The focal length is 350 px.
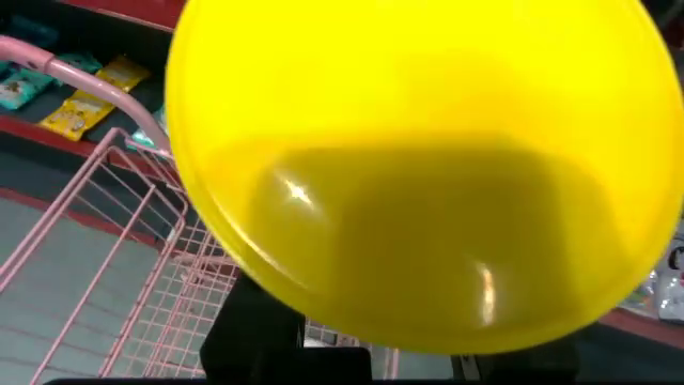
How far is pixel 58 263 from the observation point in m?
1.149

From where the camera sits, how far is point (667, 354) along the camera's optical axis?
1.074 m

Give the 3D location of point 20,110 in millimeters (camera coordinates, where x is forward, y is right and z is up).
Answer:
(823, -772, 214)

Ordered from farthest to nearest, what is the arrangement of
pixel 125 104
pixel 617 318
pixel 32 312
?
pixel 32 312 → pixel 617 318 → pixel 125 104

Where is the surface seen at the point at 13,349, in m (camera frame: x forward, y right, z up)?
(1.026, -0.980, -0.445)

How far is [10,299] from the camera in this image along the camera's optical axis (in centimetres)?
108.8

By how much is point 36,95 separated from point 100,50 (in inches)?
7.83

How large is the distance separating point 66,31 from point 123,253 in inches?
27.10

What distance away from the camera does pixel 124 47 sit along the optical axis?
894 millimetres

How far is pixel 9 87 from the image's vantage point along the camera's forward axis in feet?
2.733

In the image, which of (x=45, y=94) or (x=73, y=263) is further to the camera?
(x=73, y=263)

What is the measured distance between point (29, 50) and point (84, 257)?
3.254 ft

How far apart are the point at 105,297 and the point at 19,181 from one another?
562 millimetres

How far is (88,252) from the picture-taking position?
1172 millimetres

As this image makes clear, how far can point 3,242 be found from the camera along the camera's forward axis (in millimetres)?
1236

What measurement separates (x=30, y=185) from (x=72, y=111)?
63.8cm

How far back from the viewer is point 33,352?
1.026 metres

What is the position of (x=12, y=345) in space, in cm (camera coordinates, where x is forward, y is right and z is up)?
(102.9, -98.6, -43.7)

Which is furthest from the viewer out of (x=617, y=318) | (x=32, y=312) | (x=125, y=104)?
(x=32, y=312)

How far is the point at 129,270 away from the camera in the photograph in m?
1.159

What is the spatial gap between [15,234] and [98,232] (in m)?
0.342

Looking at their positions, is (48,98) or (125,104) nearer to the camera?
(125,104)

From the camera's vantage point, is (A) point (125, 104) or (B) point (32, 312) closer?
(A) point (125, 104)
